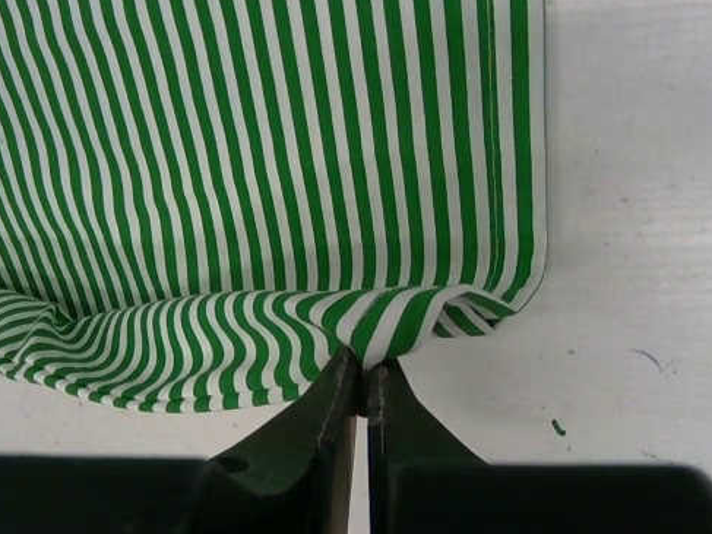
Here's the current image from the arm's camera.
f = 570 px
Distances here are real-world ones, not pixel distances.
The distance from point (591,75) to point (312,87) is 3.6 in.
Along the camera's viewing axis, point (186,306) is 9.6 in out.
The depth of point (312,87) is 7.9 in.
